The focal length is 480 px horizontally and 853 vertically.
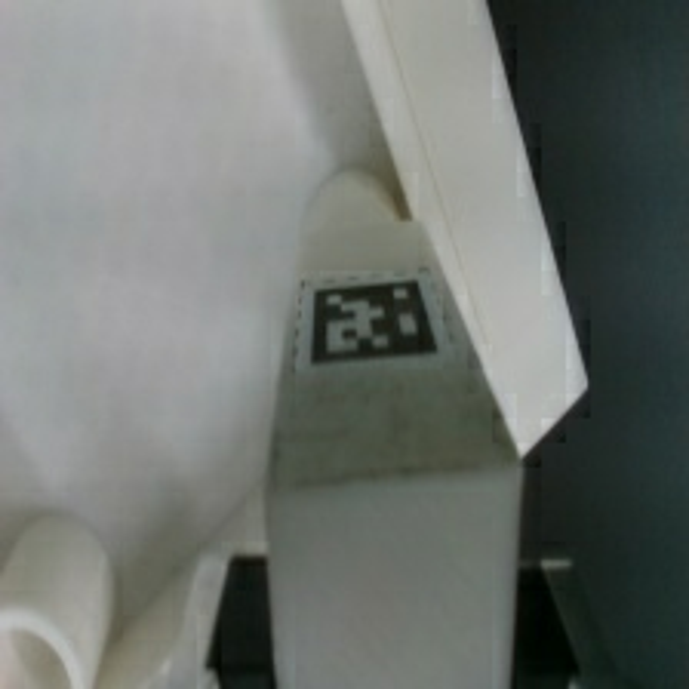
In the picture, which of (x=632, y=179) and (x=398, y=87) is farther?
(x=632, y=179)

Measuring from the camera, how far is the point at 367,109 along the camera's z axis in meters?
0.139

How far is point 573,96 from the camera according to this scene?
145 mm

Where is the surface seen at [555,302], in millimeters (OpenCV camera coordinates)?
(54, -5, 129)

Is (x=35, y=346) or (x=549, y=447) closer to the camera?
(x=35, y=346)

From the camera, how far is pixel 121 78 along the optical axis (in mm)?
132

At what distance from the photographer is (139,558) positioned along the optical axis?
0.537ft

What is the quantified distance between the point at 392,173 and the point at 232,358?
59 millimetres

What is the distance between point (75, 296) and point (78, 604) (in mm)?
52

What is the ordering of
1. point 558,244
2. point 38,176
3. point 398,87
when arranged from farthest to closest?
1. point 558,244
2. point 38,176
3. point 398,87

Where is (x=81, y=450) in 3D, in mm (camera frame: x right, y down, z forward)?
(-84, 20, 154)

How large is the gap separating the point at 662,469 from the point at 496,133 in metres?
0.113

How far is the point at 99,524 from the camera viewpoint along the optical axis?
16.0 cm

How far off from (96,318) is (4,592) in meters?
0.051

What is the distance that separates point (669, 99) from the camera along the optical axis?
0.148 meters

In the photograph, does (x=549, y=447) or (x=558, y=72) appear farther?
(x=549, y=447)

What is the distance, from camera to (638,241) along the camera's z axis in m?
0.158

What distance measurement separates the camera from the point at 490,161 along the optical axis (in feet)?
0.392

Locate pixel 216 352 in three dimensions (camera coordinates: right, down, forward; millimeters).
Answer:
(-41, 2, 151)

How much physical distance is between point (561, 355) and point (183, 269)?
0.108 meters

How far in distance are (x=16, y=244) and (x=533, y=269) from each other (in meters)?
0.143

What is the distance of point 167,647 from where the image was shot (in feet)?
0.476

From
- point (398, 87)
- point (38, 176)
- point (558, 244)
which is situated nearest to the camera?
point (398, 87)
